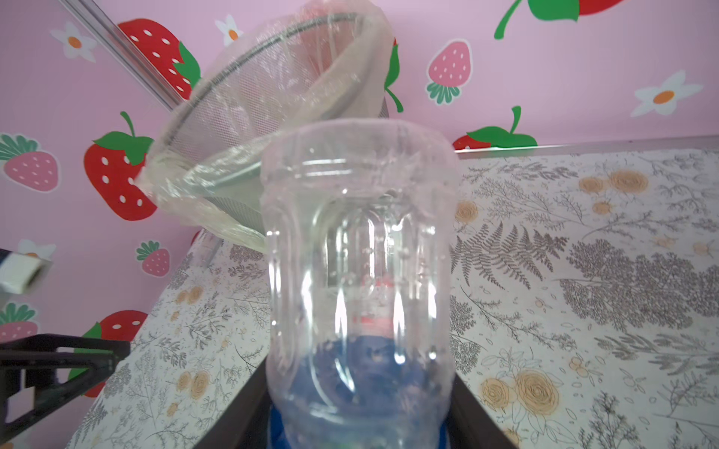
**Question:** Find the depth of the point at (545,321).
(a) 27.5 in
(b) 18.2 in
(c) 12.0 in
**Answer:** c

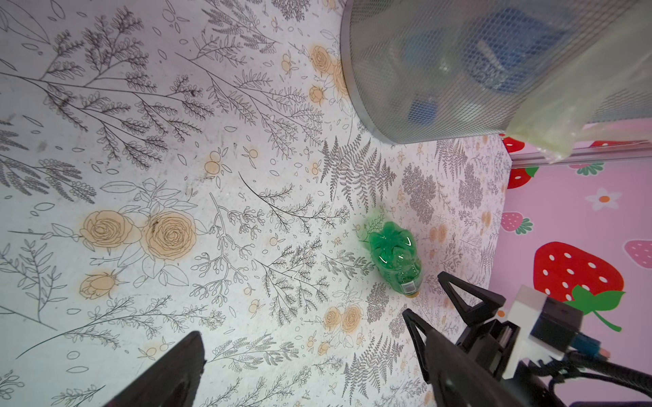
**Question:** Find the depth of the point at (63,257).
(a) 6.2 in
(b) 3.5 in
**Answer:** a

